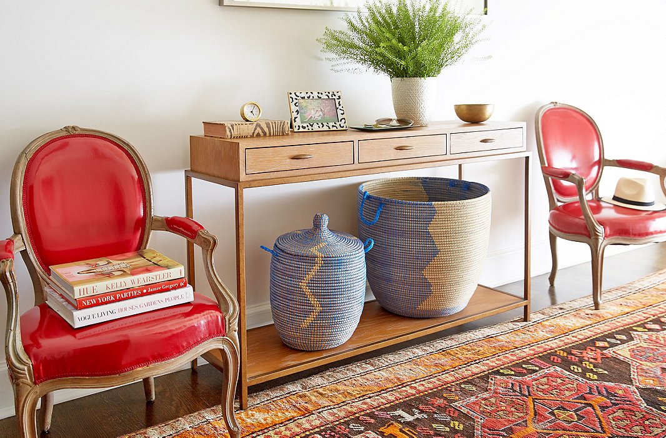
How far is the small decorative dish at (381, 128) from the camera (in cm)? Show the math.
Endpoints: (350, 128), (412, 126)
Actual span: about 23.9 cm
Span in the image = sqrt((412 - 350)^2 + (128 - 126)^2) = 62 px
Focal length: about 650 px
Depth = focal length * actual span / span in the image = 650 * 23.9 / 62 = 250.6 cm
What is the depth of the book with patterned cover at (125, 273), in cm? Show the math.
Endpoints: (55, 283), (177, 262)
Actual span: about 35.0 cm
Span in the image = sqrt((177 - 55)^2 + (283 - 262)^2) = 124 px
Depth = focal length * actual span / span in the image = 650 * 35.0 / 124 = 183.5 cm
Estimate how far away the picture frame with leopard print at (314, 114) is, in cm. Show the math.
Endpoints: (290, 111), (344, 111)
Actual span: about 21.0 cm
Span in the image = 344 - 290 = 54 px
Depth = focal length * actual span / span in the image = 650 * 21.0 / 54 = 252.8 cm
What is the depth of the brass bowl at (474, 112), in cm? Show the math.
Endpoints: (454, 110), (493, 110)
Actual span: about 16.8 cm
Span in the image = 493 - 454 = 39 px
Depth = focal length * actual span / span in the image = 650 * 16.8 / 39 = 280.0 cm
